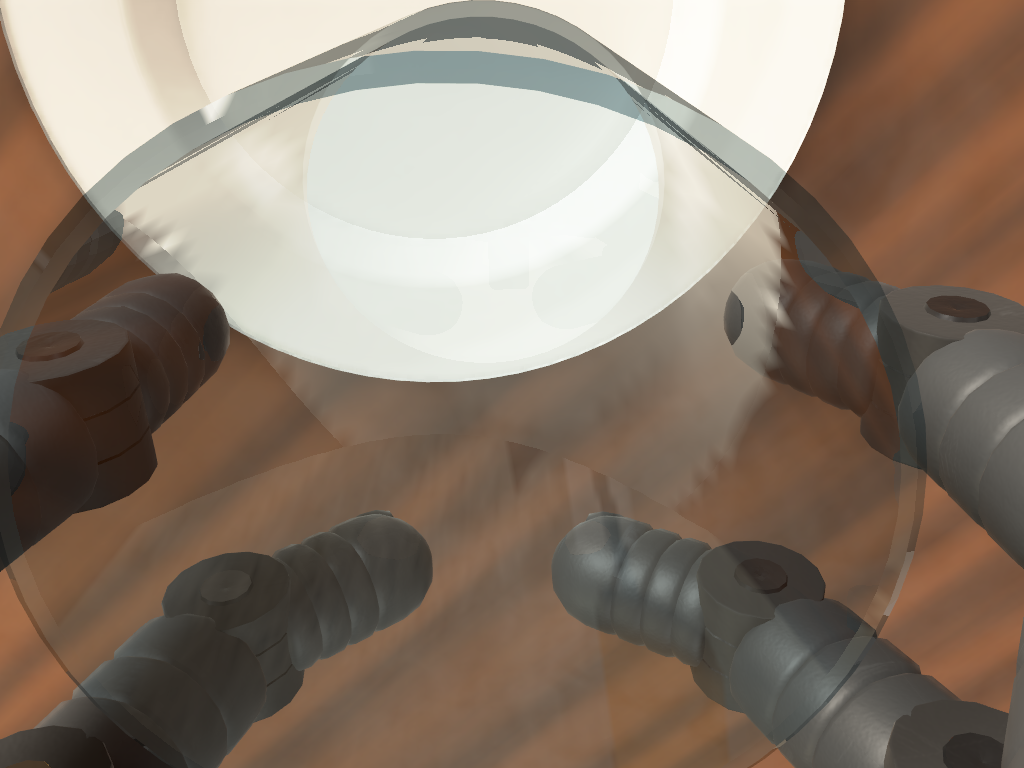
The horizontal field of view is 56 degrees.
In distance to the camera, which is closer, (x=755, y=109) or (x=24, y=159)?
(x=755, y=109)

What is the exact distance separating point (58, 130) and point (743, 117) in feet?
0.787

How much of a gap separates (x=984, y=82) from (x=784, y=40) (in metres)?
0.083

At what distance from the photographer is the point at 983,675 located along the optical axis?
479 mm

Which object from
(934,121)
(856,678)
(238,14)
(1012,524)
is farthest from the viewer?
(934,121)

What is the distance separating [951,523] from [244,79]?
0.355 metres

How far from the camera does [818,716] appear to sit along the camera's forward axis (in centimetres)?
10.6

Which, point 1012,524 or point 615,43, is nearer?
point 1012,524

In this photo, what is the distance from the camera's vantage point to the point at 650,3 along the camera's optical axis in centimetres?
32.9

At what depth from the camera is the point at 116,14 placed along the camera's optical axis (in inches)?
12.59

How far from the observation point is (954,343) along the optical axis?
0.099 m

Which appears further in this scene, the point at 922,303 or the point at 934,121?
the point at 934,121

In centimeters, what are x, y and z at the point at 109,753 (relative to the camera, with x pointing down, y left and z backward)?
(3.9, 4.2, -10.0)

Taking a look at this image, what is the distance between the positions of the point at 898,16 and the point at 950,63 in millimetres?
27

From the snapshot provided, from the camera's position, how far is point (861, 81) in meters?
0.347

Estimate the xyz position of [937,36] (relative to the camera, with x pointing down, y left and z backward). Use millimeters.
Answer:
(-123, -151, -340)

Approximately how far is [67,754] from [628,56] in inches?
11.68

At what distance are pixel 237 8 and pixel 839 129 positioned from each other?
0.220 meters

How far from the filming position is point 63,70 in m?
0.326

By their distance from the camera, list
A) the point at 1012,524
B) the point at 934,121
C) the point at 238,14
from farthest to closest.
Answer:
the point at 934,121
the point at 238,14
the point at 1012,524

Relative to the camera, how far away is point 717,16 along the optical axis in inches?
12.71

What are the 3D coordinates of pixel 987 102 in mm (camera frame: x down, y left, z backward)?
(-103, -174, -351)

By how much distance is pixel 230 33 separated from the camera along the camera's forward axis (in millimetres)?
332
